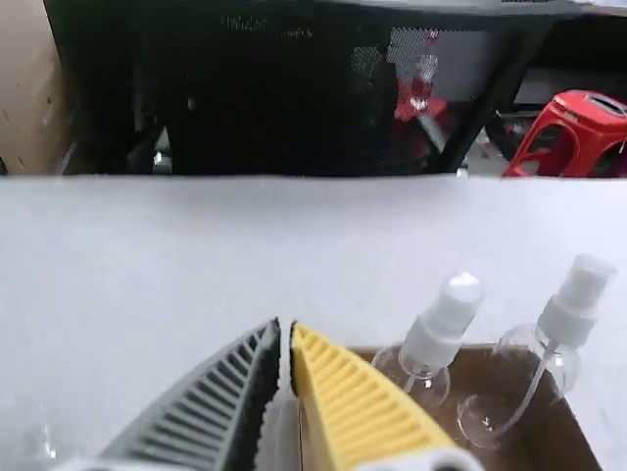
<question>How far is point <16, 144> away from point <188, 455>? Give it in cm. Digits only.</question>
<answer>77.5</answer>
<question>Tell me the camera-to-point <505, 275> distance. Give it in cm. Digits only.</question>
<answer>40.6</answer>
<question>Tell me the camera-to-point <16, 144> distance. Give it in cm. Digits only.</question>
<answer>69.1</answer>
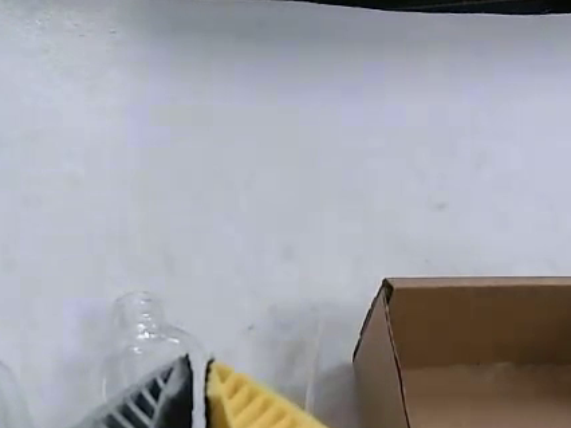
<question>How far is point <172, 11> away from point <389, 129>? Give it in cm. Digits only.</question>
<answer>16.0</answer>
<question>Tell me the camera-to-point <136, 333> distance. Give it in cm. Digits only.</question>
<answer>23.1</answer>
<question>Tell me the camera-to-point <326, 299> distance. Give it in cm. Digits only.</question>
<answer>25.7</answer>
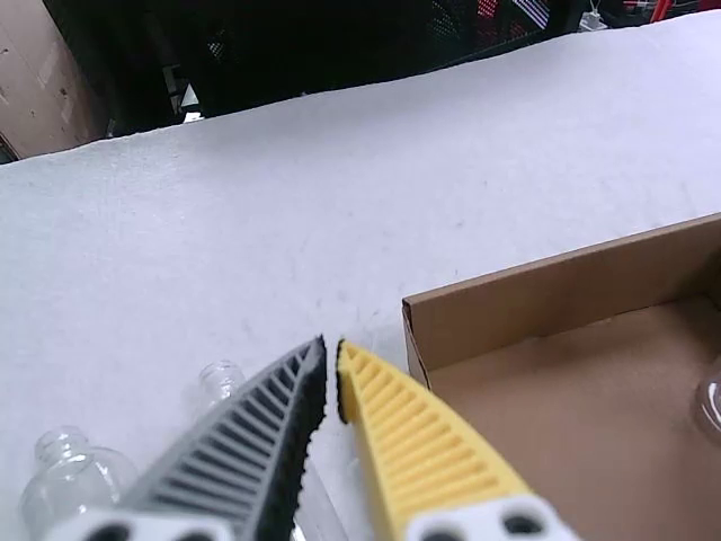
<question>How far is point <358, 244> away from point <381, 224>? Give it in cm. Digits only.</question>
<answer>2.1</answer>
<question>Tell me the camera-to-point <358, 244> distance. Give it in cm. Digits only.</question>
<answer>30.2</answer>
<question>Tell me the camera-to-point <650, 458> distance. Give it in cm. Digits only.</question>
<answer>19.8</answer>
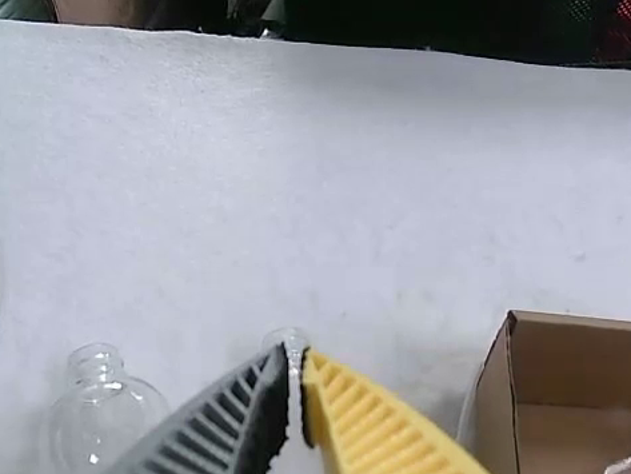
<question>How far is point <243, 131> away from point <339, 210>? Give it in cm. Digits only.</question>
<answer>8.8</answer>
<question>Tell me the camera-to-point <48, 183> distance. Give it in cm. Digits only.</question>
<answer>33.1</answer>
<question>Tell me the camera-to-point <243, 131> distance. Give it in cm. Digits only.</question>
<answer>37.5</answer>
